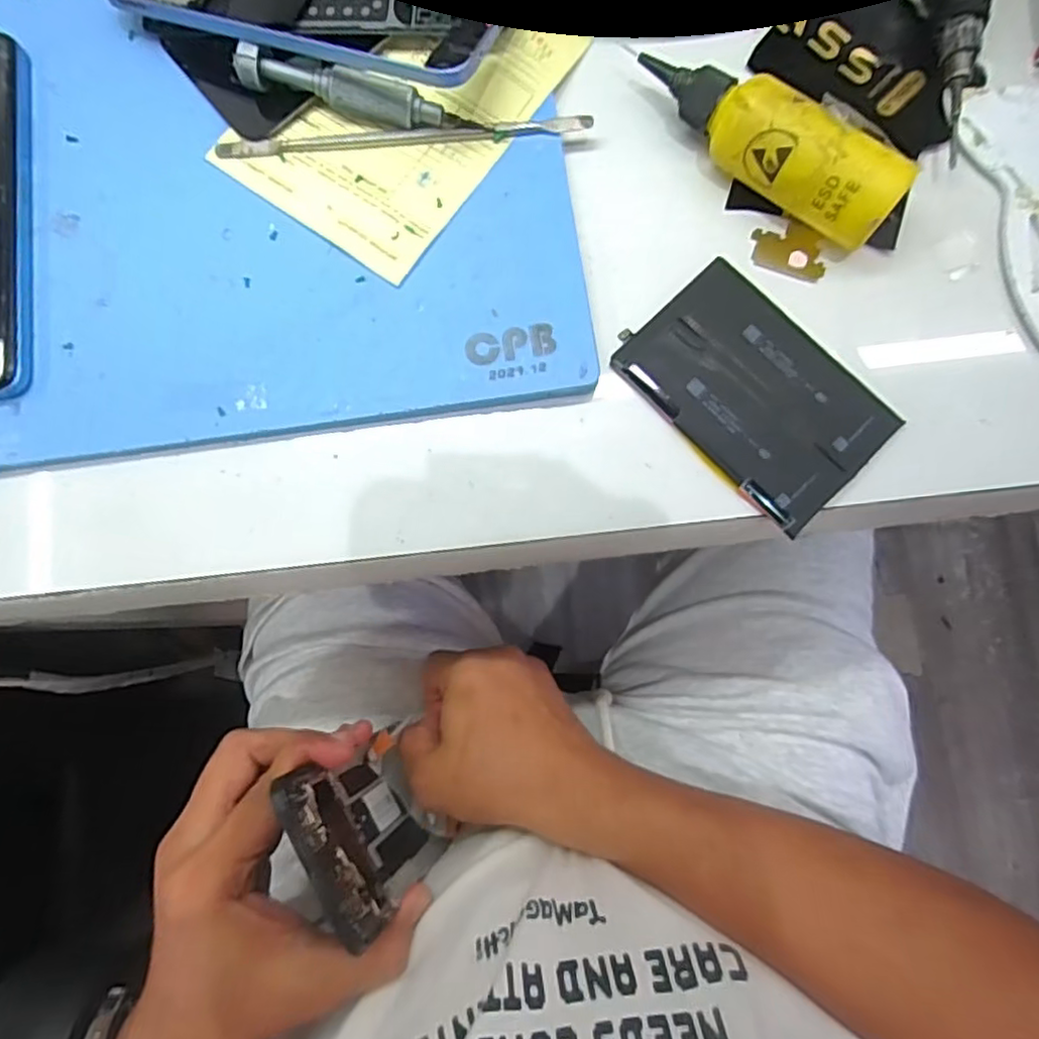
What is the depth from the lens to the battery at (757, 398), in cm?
26.7
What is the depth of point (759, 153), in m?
0.251
